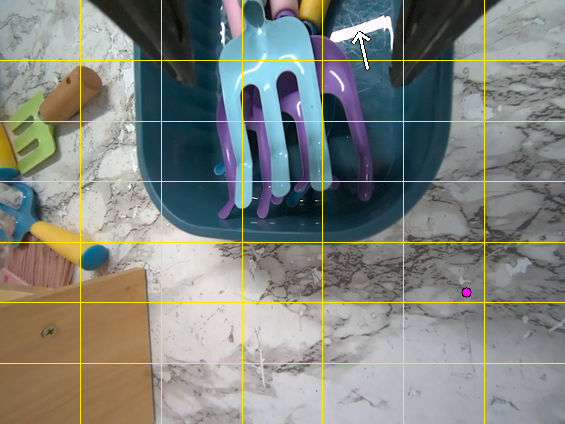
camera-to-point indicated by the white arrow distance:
15.4 centimeters
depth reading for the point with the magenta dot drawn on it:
14.2 centimeters
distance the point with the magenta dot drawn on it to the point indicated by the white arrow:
17.0 centimeters
